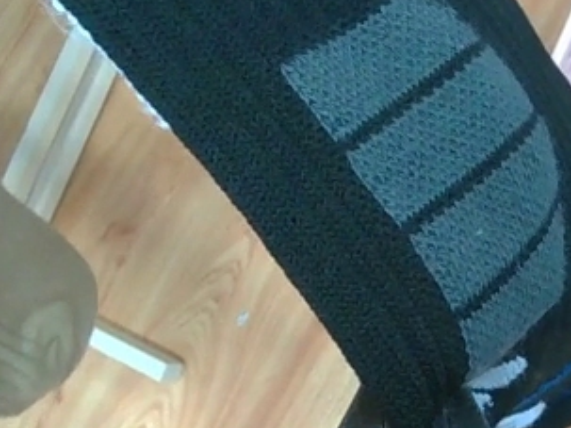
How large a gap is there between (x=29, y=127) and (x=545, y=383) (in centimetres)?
49.0

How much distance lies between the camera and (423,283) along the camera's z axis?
0.116m

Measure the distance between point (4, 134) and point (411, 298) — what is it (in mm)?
538

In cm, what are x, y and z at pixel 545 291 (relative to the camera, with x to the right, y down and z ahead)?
(4.2, 1.3, 12.8)

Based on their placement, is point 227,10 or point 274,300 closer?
point 227,10

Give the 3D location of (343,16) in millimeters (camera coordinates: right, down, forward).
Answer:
(9, -27, 116)

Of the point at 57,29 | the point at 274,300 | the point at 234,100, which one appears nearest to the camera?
the point at 234,100

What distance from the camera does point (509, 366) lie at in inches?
4.87

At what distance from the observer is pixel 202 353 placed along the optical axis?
0.523m

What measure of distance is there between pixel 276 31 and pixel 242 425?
42.2cm

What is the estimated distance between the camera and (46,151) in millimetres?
568

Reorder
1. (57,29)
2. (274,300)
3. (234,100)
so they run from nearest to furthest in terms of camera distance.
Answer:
1. (234,100)
2. (274,300)
3. (57,29)

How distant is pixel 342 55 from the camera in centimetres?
11.5

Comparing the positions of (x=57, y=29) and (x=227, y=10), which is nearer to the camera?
(x=227, y=10)

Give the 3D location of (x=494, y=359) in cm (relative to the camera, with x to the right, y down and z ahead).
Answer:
(3.2, 2.2, 12.1)

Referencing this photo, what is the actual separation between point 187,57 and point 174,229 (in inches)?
17.43

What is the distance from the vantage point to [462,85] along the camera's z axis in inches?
4.84

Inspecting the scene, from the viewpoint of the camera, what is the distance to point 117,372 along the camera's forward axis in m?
0.542

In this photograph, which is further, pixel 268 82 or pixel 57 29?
pixel 57 29

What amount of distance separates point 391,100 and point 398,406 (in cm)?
4.3

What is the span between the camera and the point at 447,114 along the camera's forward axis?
0.121 metres

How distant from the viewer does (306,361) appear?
497mm
